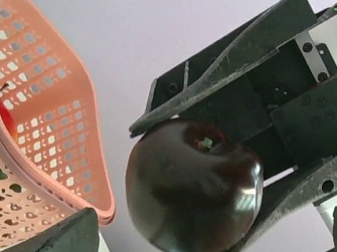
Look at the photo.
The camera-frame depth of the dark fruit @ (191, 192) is 16 centimeters.
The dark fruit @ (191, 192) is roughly 6 centimeters across.
